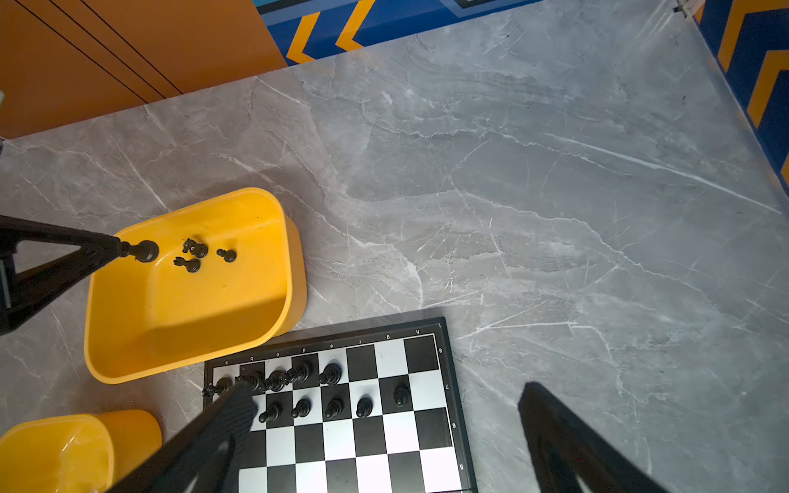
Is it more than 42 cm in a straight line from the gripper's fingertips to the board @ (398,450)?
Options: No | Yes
No
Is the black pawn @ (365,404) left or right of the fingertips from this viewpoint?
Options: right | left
left
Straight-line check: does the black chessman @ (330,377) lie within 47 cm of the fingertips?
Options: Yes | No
Yes
